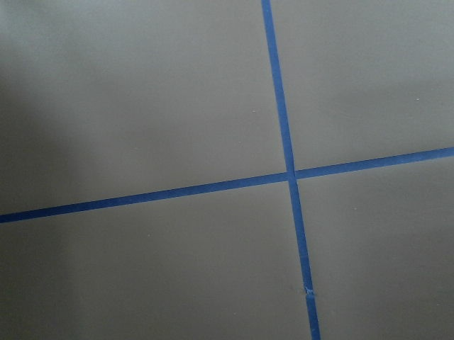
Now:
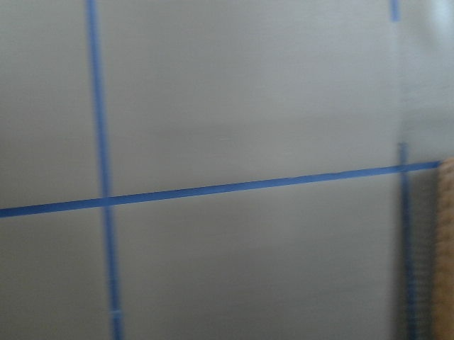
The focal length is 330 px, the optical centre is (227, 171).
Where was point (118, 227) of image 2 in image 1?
[305, 203]
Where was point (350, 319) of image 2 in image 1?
out of view
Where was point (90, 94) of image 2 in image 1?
[269, 64]
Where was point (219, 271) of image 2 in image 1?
[421, 252]
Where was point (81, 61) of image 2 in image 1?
[259, 30]
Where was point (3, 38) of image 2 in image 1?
[184, 19]
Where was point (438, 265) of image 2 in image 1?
out of view
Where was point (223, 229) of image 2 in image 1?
[424, 204]
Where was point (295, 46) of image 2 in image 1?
out of view
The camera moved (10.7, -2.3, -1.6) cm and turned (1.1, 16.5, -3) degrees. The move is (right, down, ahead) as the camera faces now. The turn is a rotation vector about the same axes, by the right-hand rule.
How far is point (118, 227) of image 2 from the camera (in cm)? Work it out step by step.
Match in image 1: (305, 203)
Lens distortion: small
With the camera's turn undone = (305, 203) rotated by (-1.1, -16.5, 3) degrees = (207, 210)
Parallax in x = 207 - 118 = 89 px
Pixels from centre = 207 - 227 = -20 px
Depth = (focal length * move right - pixels from centre * move ahead) / parallax = (330 * 10.7 - (-20) * (-1.6)) / 89 = (3531 - 32) / 89 = 3499 / 89 = 39.3 cm
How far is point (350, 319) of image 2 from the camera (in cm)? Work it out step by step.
Match in image 1: out of view, so can't triangulate
Depth ~ 45.0 cm
